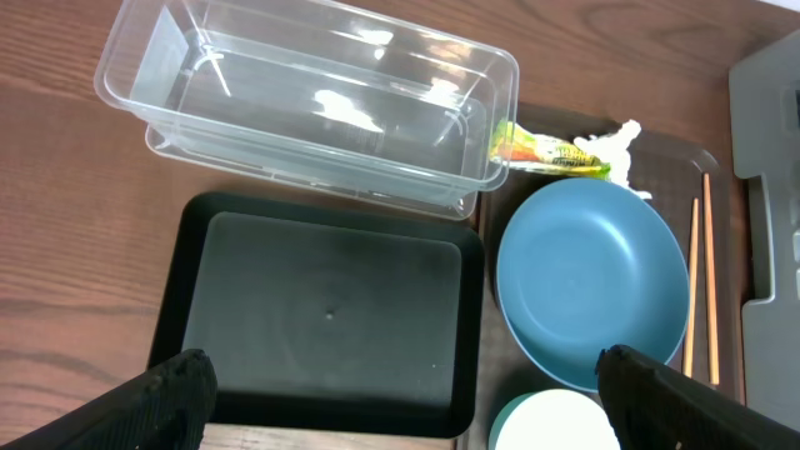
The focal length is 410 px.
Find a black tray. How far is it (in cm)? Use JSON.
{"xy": [323, 298], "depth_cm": 38.4}
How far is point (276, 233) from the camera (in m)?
0.389
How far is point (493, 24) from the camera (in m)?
0.484
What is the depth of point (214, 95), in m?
0.408
